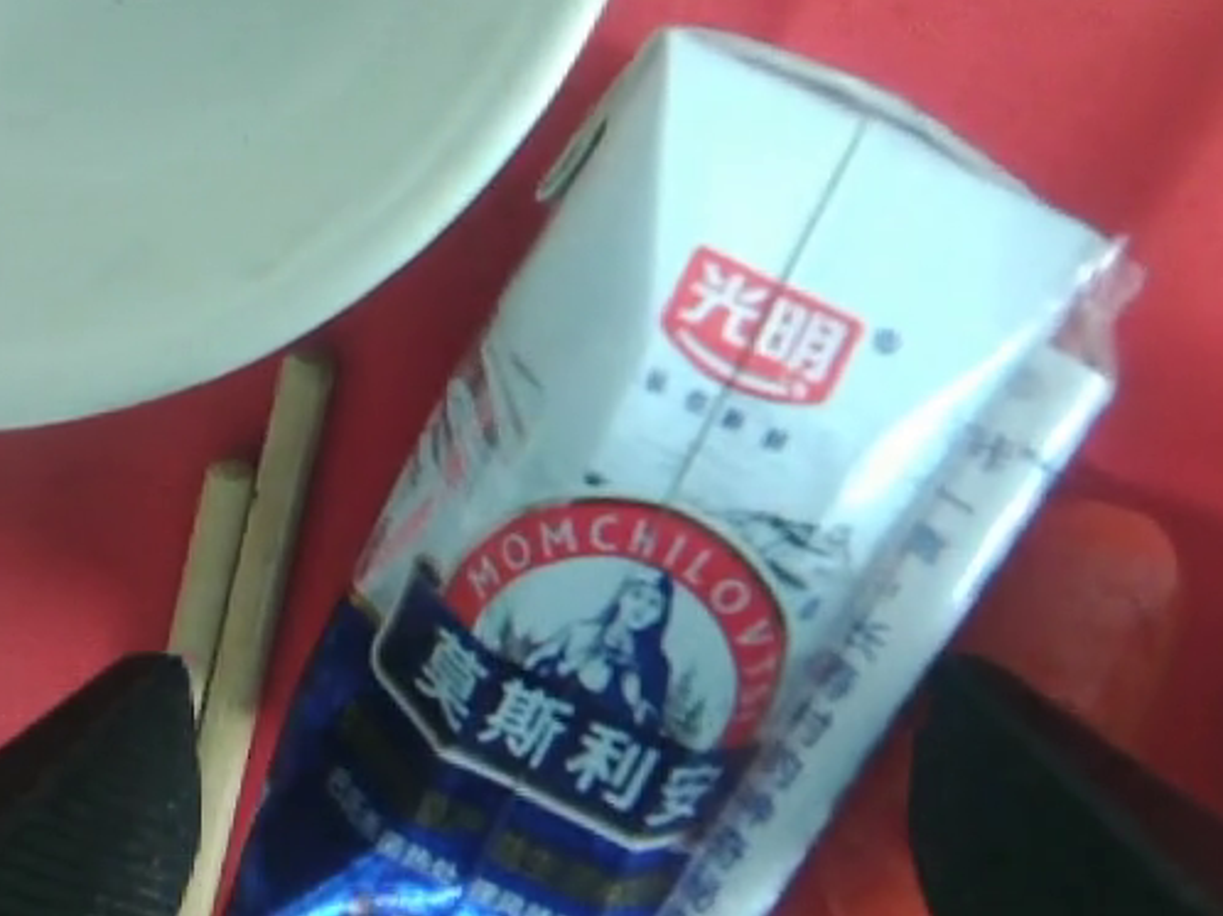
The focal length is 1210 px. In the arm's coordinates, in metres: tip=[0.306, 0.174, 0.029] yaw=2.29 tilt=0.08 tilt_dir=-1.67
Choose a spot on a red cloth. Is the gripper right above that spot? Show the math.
Red cloth: pixel (1125, 25)
Where the gripper would land: (565, 747)
Offset right in the image ≈ 0.061 m
Offset up in the image ≈ 0.070 m
Image right, in the arm's axes = (cos(yaw), sin(yaw)) = (cos(2.29), sin(2.29)) = (-0.659, 0.752)
Image up, in the arm's axes = (-sin(yaw), cos(yaw)) = (-0.752, -0.659)
Move = offset right × image right + offset up × image up = 0.061 × (-0.659, 0.752) + 0.070 × (-0.752, -0.659) = (-0.093, 0.000) m
Goal = tip + move = (0.306, 0.174) + (-0.093, 0.000) = (0.213, 0.174) m
Distance to move = √((-0.093)² + 0.000²) = 0.093 m
Lined up (within 0.02 m)? 0.093 ≥ 0.02, so no
